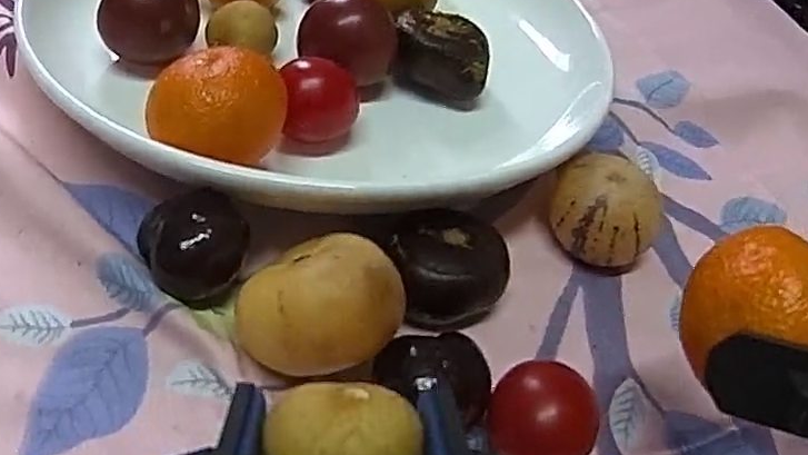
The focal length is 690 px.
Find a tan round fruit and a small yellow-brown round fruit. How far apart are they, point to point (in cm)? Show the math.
Tan round fruit: at (323, 307), depth ~ 17.2 cm
Small yellow-brown round fruit: at (341, 443), depth ~ 10.8 cm
Gap across the image ~ 1.6 cm
Depth gap = 17.2 - 10.8 = 6.4 cm
Distance = sqrt(gap across the image**2 + depth gap**2) = sqrt(1.6**2 + 6.4**2) = 6.6 cm
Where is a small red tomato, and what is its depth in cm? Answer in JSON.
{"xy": [546, 407], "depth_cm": 16.9}
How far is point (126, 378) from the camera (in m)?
0.183
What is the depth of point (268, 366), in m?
0.178
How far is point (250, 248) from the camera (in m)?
0.222
